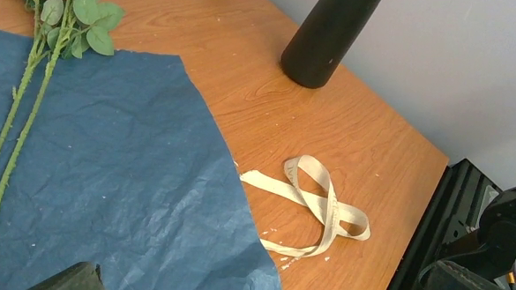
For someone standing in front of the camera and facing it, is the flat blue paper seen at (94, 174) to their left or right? Right
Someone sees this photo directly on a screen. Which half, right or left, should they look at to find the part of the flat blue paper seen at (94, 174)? Left
